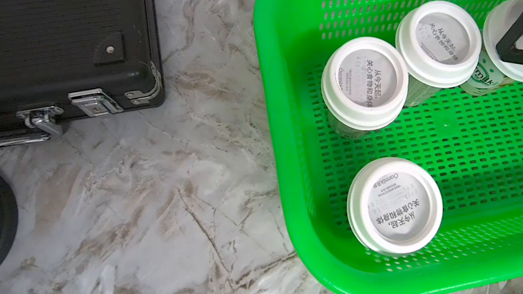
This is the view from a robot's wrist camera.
**Question:** Pulling the yogurt cup at (365, 73) toward the side edge of the photo it's farthest from: right or left?
**Answer:** left

**Question:** Would shoving the yogurt cup at (365, 73) leftward bring it closer to the middle of the picture?
**Answer:** yes

